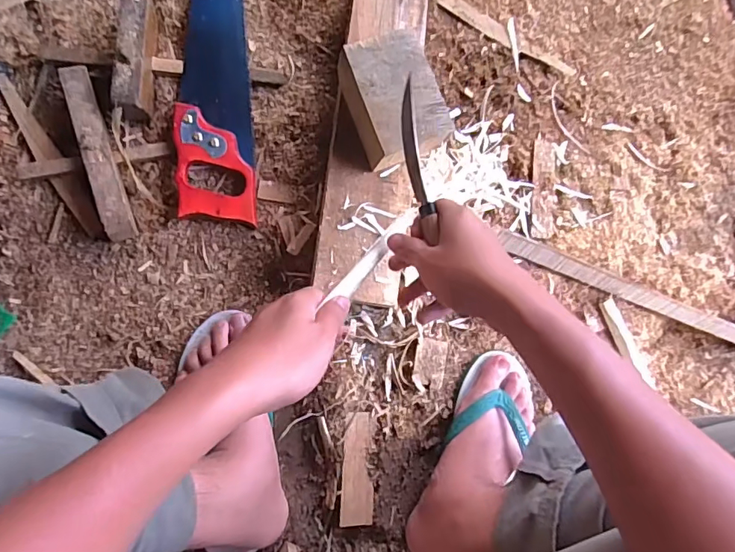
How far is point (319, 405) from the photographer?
57.5cm

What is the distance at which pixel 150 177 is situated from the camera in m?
0.588

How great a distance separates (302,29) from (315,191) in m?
0.208

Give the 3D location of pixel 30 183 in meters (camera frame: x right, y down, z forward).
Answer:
(-0.377, -0.103, 0.555)

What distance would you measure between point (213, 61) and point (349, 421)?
451 millimetres

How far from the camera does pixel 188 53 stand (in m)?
0.586

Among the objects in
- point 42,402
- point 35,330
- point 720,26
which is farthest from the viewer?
point 720,26

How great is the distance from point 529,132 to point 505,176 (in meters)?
0.071

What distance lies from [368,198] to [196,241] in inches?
8.38

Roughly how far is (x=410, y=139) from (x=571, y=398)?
24.8 centimetres

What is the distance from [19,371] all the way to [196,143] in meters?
0.316

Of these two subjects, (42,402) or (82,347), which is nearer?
(42,402)

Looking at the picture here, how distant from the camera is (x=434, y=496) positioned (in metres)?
0.535

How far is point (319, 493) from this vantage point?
0.569 metres

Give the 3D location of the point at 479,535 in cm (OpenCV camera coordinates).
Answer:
(11.0, 25.5, 48.8)

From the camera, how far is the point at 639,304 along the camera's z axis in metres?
0.607

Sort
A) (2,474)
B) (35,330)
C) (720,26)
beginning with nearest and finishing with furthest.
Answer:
(2,474) < (35,330) < (720,26)

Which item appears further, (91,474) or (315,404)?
(315,404)

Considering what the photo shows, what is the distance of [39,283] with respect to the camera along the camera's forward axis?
22.02 inches

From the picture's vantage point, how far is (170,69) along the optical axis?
0.579 metres

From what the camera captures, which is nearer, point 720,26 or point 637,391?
point 637,391

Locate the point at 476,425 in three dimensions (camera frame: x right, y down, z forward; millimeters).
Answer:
(125, 171, 567)

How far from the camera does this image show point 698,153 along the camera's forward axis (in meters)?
0.645
